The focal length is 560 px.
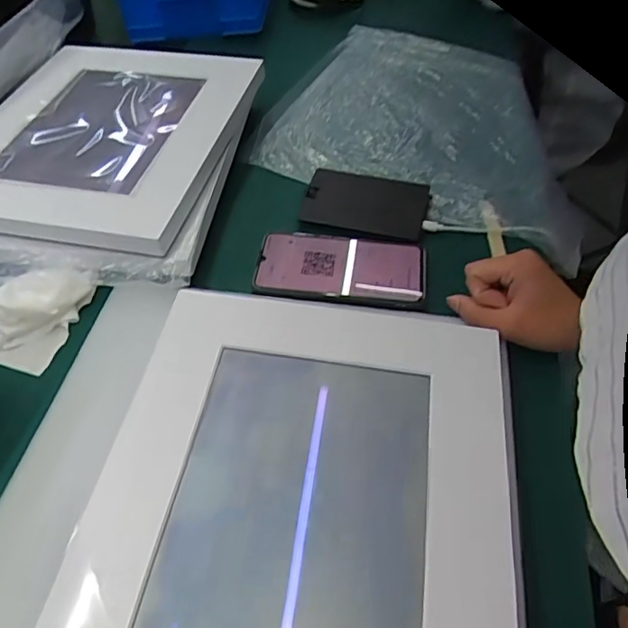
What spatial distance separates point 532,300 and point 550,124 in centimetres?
70.8

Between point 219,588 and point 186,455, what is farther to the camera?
point 186,455

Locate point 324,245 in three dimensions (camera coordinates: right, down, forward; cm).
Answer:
(0.9, -6.2, 51.2)

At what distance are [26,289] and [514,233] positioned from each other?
1.428 ft

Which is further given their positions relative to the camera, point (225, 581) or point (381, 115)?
point (381, 115)

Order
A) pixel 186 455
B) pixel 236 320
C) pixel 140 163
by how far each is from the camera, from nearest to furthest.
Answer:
pixel 186 455 < pixel 236 320 < pixel 140 163

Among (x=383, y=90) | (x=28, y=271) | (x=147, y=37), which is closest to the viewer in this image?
(x=28, y=271)

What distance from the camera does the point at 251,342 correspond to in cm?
42.0

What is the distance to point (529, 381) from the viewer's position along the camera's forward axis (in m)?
0.45

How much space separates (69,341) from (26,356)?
0.03 meters

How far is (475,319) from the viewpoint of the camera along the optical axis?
0.45 m

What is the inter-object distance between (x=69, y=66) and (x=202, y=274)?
0.35 m

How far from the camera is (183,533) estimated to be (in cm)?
33.1

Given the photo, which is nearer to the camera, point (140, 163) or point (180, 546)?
point (180, 546)

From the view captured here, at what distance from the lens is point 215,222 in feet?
1.82

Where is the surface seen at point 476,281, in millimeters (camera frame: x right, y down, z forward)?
(125, -25, 433)

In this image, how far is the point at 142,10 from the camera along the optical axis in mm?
744

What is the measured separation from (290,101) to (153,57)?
6.51 inches

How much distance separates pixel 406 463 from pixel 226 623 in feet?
0.47

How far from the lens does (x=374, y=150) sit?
61.4 centimetres

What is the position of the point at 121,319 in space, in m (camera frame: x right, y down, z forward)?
(-0.158, 0.005, 0.461)

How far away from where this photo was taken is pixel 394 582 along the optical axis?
1.053 feet

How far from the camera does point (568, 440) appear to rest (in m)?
0.46
